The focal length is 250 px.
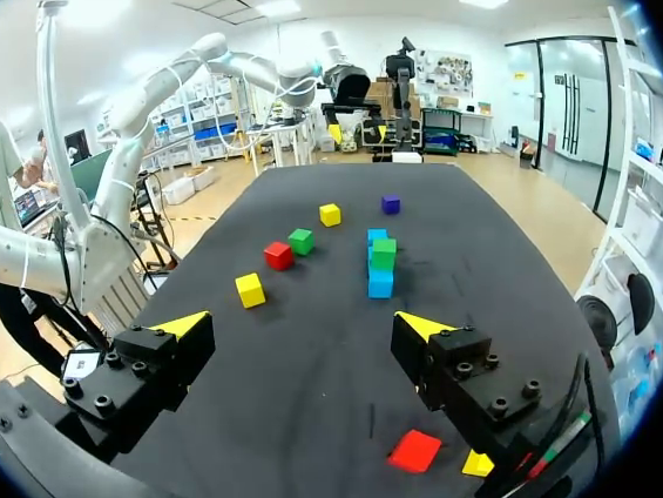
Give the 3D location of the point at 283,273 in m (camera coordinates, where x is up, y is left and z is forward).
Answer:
(-0.037, 0.073, 0.371)

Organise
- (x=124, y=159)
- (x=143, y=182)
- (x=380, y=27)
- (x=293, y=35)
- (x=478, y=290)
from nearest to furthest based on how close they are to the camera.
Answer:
(x=478, y=290), (x=124, y=159), (x=143, y=182), (x=380, y=27), (x=293, y=35)

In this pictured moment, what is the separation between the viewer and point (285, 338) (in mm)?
273

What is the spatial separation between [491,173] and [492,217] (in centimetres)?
310.9

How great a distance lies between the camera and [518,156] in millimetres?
3293

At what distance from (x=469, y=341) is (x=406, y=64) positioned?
2.715 m

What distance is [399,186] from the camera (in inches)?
24.35

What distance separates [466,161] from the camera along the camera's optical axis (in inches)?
126.16

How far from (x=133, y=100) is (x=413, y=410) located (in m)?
0.873

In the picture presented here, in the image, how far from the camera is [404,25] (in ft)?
9.202

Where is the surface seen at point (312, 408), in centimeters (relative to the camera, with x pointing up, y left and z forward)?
(-15.4, 1.4, 20.3)

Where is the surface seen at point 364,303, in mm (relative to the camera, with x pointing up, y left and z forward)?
(-71, -43, 313)

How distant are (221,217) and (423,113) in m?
3.961

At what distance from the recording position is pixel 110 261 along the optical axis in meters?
0.435

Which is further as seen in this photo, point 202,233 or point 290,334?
point 202,233

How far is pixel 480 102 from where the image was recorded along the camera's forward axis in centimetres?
337.9

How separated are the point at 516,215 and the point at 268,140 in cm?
361.3

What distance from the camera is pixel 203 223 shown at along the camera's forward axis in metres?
2.146

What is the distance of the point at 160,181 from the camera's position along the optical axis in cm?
341.3

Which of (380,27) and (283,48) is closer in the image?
(380,27)

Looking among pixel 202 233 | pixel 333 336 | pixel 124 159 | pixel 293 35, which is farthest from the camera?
pixel 293 35

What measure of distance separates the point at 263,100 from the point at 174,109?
1962 millimetres

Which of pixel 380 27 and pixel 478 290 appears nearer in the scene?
pixel 478 290
